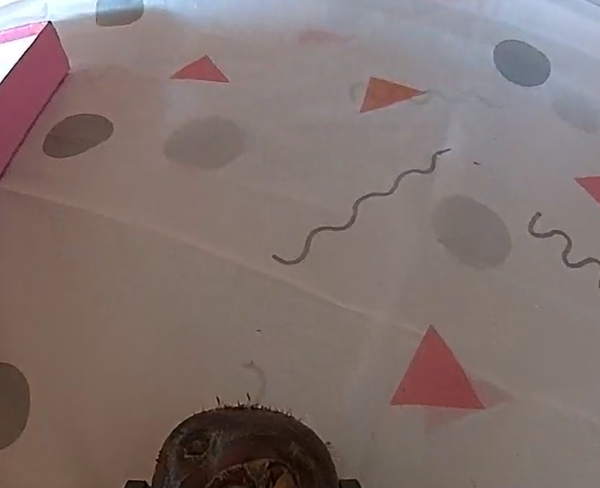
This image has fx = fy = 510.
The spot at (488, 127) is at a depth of 211 mm.
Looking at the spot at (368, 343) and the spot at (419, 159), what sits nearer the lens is the spot at (368, 343).
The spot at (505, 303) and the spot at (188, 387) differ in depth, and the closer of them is the spot at (188, 387).
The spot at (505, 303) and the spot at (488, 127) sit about 92 mm from each other.
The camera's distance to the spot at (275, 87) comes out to 220 mm.
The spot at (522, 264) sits 164 mm from the camera.
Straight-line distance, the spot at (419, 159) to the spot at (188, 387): 123 mm.
